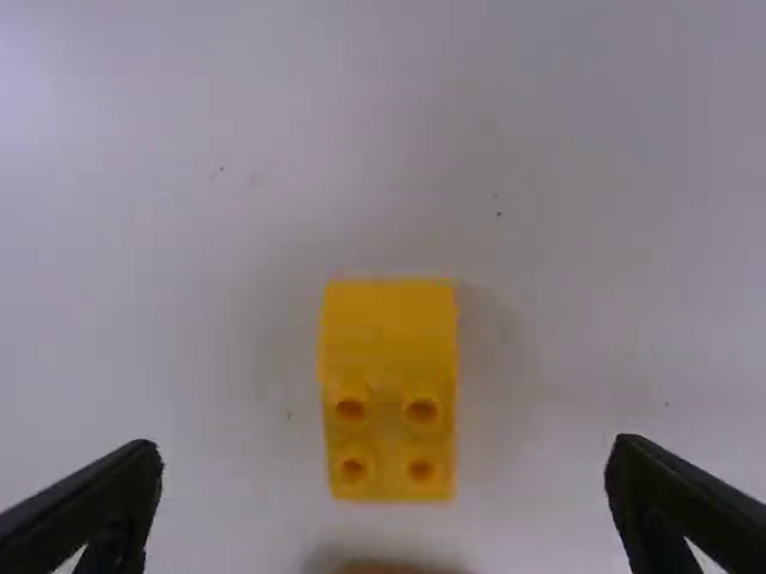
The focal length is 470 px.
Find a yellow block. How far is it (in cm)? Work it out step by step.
Position in the image: (389, 388)
Edge pixels: (320, 389), (457, 389)
Apparent size = 457 − 320 = 137 px
Real size ≈ 2.9 cm
Distance from the camera = focal length × real size ÷ apparent size = 470 × 2.9 ÷ 137 = 9.9 cm
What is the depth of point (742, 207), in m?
0.106
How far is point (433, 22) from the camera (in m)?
0.099
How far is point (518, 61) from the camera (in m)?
0.101
